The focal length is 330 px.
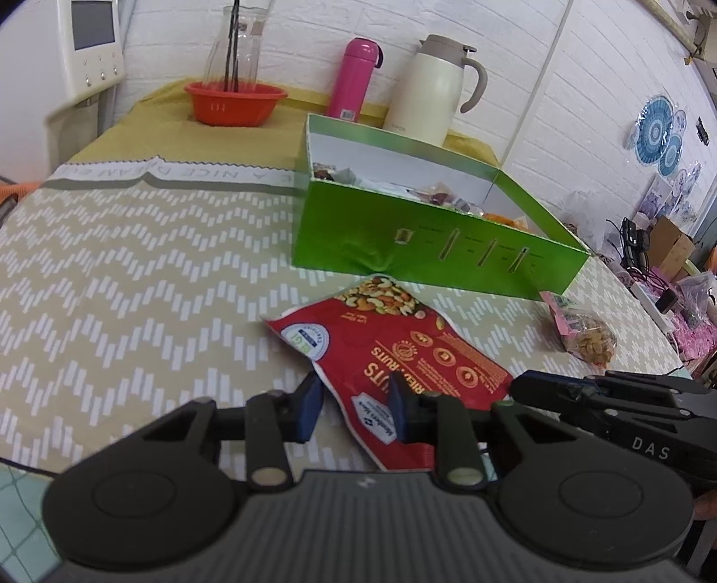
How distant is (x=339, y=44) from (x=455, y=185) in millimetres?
408

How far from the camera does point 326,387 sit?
0.170m

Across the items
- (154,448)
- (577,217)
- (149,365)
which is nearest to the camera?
(154,448)

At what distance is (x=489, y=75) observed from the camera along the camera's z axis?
24.92 inches

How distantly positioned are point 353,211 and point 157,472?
0.617ft

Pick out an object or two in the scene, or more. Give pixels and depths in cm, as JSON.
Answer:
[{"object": "red nut pouch", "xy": [395, 354], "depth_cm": 18.2}, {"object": "cream jug", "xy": [435, 90], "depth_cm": 54.1}, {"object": "orange bowl", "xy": [235, 103], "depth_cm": 41.9}, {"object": "desk", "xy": [112, 269], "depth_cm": 17.6}, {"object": "pink flask", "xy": [356, 76], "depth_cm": 52.7}, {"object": "green box", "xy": [430, 251], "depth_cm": 24.6}]

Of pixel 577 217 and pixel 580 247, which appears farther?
pixel 577 217

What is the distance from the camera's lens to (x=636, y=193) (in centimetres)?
101.8

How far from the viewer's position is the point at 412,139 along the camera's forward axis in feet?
1.255

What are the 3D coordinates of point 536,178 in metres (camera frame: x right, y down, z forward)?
(0.504, -0.363, 0.875)

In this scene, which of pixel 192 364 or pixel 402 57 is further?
pixel 402 57

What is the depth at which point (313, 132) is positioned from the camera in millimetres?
354

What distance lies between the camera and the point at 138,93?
0.461 m

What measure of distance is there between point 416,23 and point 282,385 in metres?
0.733

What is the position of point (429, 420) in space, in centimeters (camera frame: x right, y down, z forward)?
(1.8, 3.7, 9.5)

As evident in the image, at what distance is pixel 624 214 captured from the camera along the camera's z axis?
1091 mm

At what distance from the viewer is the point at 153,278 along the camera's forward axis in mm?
185

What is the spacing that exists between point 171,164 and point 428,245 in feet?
0.965
